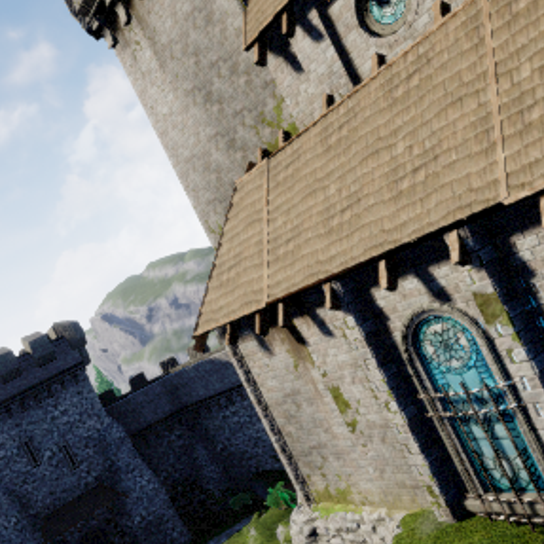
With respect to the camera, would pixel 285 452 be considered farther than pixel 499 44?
Yes

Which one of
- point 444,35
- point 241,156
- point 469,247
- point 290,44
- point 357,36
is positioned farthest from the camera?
point 241,156

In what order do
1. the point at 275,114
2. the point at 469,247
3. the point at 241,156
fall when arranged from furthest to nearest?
1. the point at 241,156
2. the point at 275,114
3. the point at 469,247

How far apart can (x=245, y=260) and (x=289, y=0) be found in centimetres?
597

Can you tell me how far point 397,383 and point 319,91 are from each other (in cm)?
727

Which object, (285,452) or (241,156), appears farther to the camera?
(241,156)

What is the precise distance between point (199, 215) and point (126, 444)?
2467 centimetres

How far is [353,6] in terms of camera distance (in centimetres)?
1441

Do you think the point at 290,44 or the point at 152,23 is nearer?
the point at 290,44

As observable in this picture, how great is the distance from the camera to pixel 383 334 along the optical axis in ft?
42.4

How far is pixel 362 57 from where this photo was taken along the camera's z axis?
1471 cm

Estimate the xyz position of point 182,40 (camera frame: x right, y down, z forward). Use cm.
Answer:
(-279, -671, 1848)

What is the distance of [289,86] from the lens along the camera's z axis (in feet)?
53.8

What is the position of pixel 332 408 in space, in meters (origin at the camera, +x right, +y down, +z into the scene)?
(1.35, 3.34, 14.78)

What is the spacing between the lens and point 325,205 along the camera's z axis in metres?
13.3

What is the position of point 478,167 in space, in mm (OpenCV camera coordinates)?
(3055, -1529, 10313)

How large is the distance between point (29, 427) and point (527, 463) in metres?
32.7

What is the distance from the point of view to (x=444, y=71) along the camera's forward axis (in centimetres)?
1140

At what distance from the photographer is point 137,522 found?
38053 mm

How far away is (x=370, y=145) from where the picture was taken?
1257cm

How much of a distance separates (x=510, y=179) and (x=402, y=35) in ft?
17.9

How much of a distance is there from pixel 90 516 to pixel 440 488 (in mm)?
31054

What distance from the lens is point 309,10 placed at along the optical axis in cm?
1500
